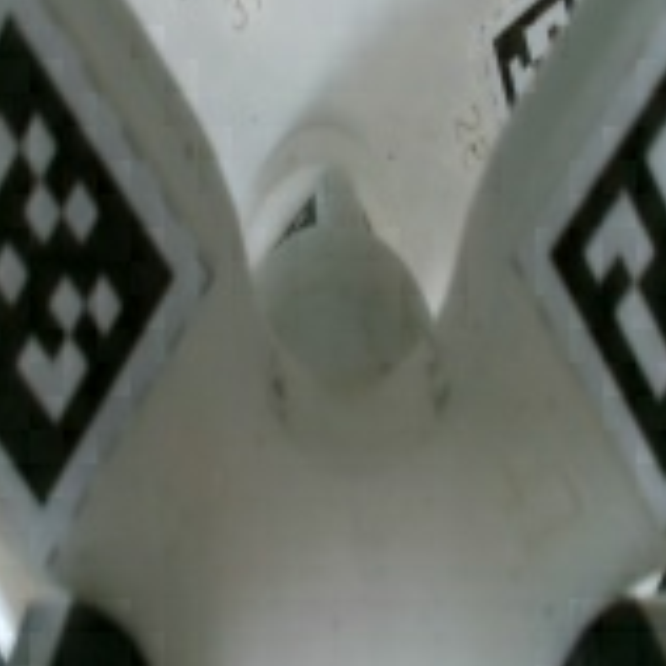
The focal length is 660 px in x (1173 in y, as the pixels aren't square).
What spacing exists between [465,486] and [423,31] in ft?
0.35

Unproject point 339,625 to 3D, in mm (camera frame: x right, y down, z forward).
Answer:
(1, 17, 71)

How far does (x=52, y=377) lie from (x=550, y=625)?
5.3cm

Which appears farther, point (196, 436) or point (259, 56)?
point (259, 56)

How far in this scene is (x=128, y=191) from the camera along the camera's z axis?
0.06 meters

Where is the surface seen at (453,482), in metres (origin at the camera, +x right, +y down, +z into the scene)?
(0.012, 0.009, 0.069)

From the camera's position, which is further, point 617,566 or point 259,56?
point 259,56

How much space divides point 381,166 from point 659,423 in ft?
0.35

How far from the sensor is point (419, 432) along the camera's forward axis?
0.225 feet

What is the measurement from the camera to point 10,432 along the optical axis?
0.202 ft

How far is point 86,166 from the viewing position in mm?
57

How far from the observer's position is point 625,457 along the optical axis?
0.07 meters

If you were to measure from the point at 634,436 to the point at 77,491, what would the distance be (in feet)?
0.18

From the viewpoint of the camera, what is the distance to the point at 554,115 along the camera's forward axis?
6.1 centimetres

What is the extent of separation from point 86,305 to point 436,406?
1.36 inches

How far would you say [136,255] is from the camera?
5.9 cm

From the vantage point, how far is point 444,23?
0.529 feet

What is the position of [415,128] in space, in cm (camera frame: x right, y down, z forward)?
(2.1, -2.9, 16.6)

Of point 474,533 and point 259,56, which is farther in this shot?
point 259,56

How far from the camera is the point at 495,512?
7.0 centimetres

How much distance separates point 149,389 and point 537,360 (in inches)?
1.46
